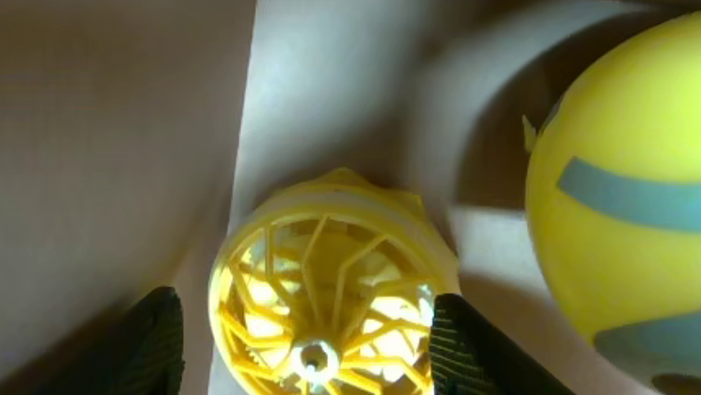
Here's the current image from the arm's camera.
> Tell me the horizontal and vertical moves to align the end effector with the round toy at (680, 174). In cm, please. Digits only. Count right and up as positive.
(5.1, 3.5)
